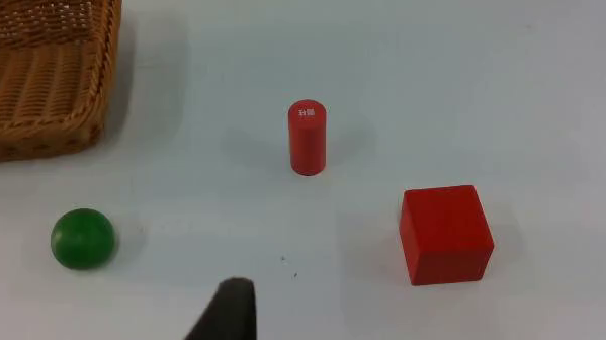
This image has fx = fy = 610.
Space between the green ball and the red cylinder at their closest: 14.2 cm
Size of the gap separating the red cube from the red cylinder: 7.8 cm
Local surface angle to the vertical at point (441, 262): 3°
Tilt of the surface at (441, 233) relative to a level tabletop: 1°
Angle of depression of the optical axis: 51°
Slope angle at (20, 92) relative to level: 5°
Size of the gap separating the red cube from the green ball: 20.2 cm
